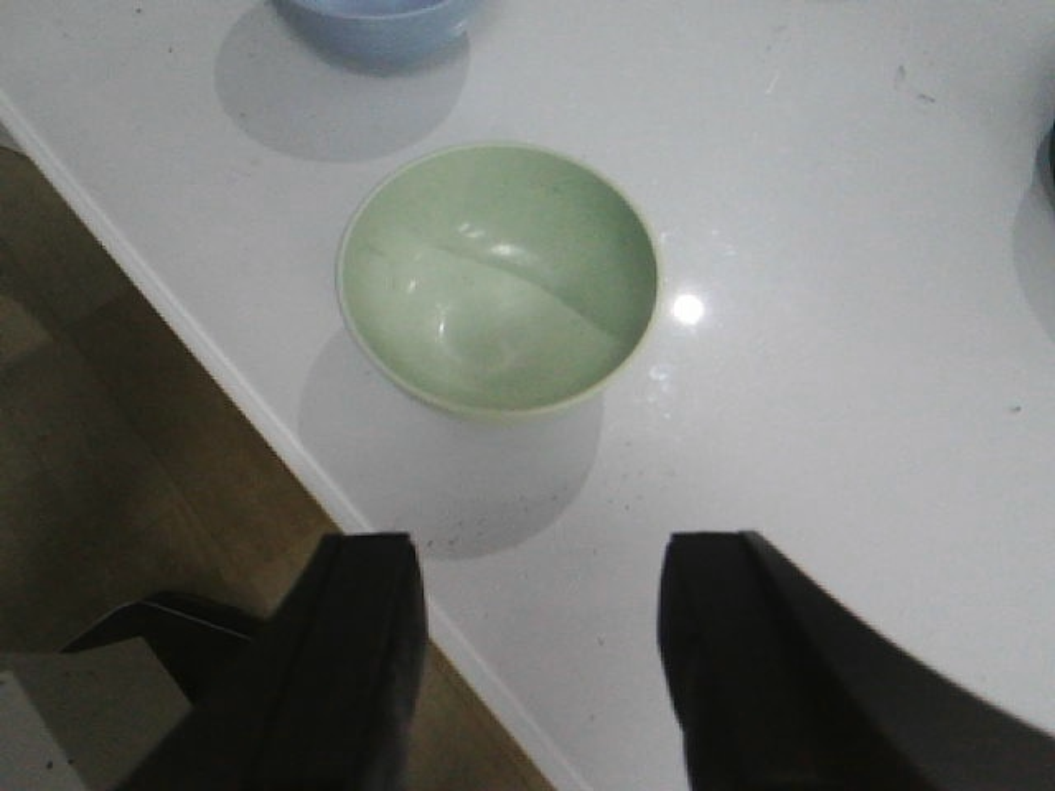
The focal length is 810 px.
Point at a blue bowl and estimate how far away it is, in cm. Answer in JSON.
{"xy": [383, 33], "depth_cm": 40.1}
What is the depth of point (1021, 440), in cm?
37.8
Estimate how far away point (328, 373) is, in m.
0.374
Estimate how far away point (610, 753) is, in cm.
31.4
